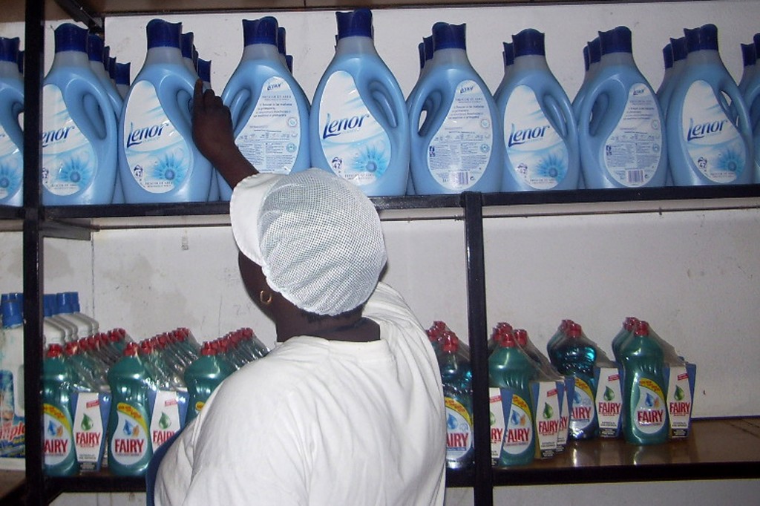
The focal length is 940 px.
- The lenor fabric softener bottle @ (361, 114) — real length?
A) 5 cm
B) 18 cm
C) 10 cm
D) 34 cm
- D) 34 cm
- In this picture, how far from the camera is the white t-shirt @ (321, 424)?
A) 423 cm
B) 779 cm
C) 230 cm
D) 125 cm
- D) 125 cm
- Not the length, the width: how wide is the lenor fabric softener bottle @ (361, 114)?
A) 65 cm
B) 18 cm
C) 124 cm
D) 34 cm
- B) 18 cm
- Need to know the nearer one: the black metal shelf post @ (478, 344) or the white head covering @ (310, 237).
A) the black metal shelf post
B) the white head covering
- B) the white head covering
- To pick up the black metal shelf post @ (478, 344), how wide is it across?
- 3 cm
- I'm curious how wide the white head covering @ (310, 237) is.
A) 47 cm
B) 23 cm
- B) 23 cm
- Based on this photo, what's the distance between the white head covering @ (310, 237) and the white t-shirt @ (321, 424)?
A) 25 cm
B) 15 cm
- A) 25 cm
